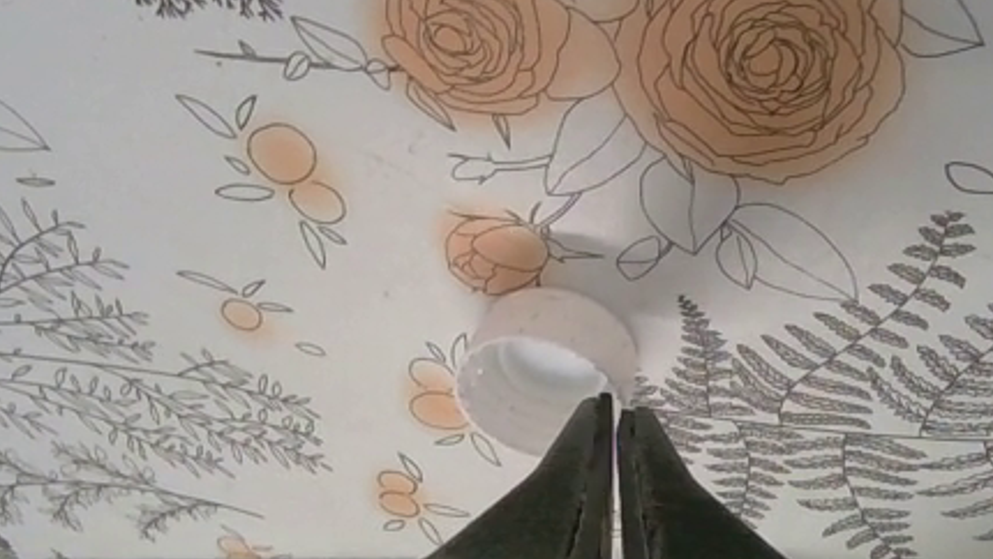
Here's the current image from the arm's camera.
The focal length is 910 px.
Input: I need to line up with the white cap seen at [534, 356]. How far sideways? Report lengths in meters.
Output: Left 0.015 meters
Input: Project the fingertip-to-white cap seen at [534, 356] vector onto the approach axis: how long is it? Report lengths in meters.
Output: 0.019 meters
